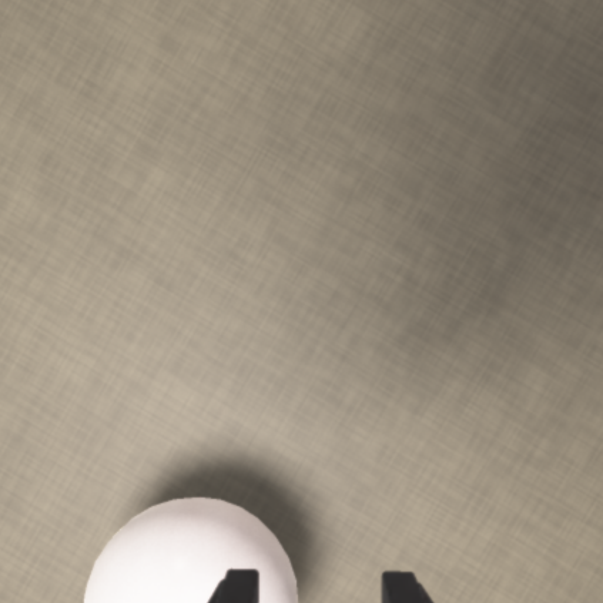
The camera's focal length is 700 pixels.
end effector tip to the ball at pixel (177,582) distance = 0.07 meters
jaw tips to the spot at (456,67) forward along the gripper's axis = 0.12 meters
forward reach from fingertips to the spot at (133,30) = 0.12 meters
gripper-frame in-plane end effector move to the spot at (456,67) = 0.05 meters to the right, then 0.14 meters up
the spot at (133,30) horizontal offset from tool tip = 0.07 meters to the left
